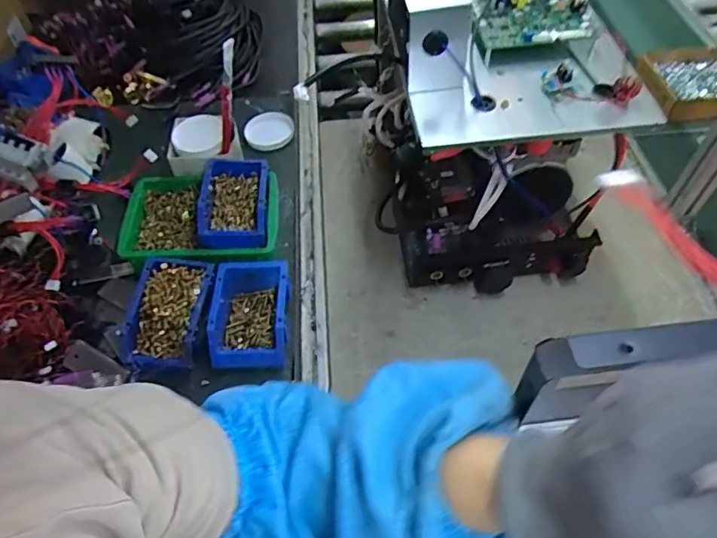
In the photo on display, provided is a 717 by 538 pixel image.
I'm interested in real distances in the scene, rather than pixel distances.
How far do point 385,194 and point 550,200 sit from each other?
0.950ft

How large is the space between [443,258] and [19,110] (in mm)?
874

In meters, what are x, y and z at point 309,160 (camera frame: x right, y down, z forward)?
(-0.102, -0.225, 1.078)

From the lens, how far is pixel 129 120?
1.03 m

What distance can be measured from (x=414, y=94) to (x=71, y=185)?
0.62 m

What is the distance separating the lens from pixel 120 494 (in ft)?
0.71

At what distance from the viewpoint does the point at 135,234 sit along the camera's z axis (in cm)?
86.4

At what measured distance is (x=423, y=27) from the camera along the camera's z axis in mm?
607

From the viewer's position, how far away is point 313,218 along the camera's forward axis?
1.00m

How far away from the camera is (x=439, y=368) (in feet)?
1.04

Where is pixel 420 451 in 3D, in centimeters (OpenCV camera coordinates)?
(3.2, 9.4, 26.9)

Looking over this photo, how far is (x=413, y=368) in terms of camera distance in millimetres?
319

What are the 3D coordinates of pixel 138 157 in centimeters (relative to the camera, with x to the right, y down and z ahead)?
(-41.5, -21.0, 98.7)

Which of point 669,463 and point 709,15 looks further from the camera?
point 709,15

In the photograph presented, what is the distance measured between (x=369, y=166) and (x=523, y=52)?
437 millimetres

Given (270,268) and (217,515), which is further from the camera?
(270,268)

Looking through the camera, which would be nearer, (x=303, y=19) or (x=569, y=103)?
(x=569, y=103)

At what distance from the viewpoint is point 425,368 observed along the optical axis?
31.9cm

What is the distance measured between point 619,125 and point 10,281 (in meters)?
0.88

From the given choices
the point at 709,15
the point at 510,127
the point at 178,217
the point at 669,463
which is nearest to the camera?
the point at 669,463

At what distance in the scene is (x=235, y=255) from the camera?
81.3cm

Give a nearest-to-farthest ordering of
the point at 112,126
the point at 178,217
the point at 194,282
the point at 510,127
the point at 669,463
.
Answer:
the point at 669,463
the point at 510,127
the point at 194,282
the point at 178,217
the point at 112,126

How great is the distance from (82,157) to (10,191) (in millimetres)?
179
